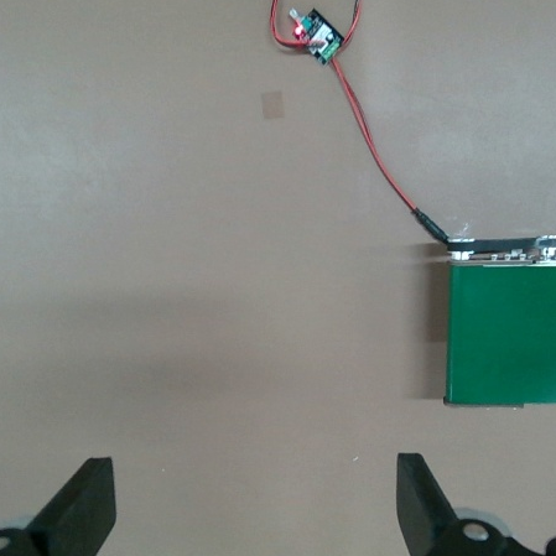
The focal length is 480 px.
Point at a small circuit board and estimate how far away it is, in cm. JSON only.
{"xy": [325, 41], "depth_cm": 51.6}
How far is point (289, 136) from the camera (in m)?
0.545
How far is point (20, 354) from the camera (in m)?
0.605
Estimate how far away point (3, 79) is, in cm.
55.1
